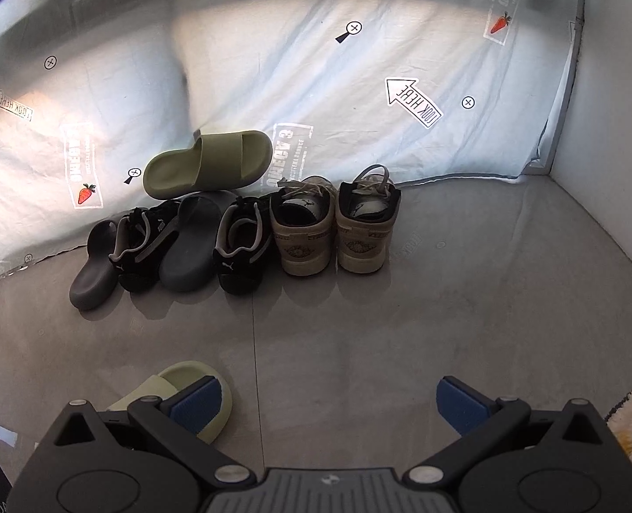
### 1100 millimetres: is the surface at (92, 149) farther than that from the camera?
nope

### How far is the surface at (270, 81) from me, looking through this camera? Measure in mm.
534

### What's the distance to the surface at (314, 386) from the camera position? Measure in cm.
35.4

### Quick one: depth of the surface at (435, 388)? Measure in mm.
338

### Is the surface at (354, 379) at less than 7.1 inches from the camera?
nope

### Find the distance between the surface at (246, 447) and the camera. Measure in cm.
30.2

